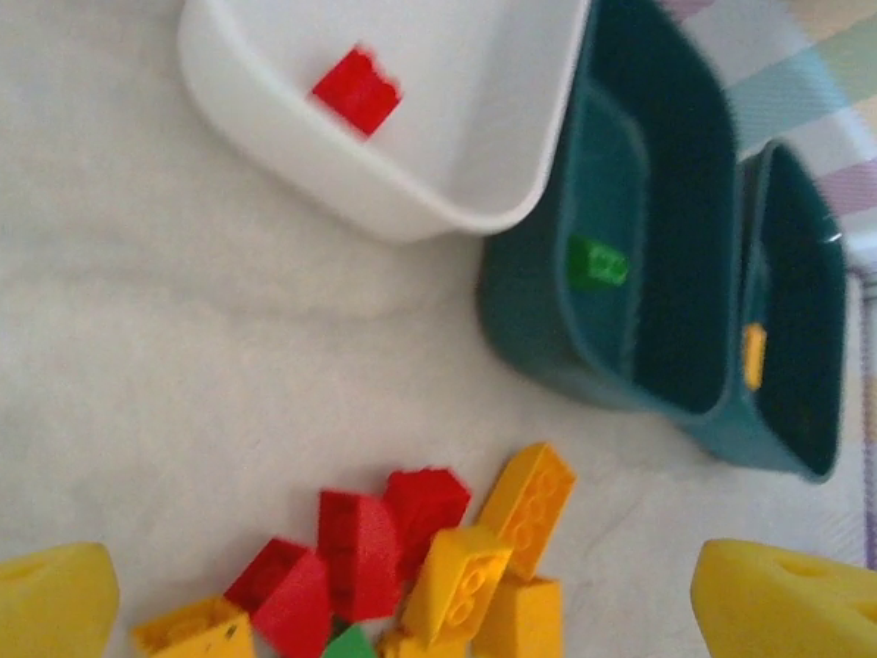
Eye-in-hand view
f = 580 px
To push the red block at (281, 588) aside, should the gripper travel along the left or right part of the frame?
left
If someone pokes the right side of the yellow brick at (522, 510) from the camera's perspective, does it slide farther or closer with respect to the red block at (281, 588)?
closer
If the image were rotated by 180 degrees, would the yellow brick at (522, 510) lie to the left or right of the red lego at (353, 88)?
left
